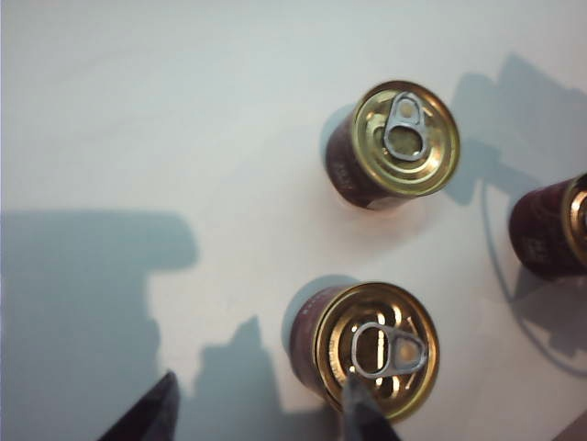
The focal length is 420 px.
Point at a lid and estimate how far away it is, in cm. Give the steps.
Position in the image: (406, 146)
Edge pixels: (364, 97), (447, 180)
Size in the image = √((447 - 364)² + (180 - 97)²) = 117 px
Physical size ≈ 5.3 cm
Distance from the camera = focal length · physical size / size in the image = 420 · 5.3 / 117 = 19.0 cm
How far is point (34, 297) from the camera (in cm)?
16.5
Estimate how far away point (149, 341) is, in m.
0.17
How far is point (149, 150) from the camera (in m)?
0.19
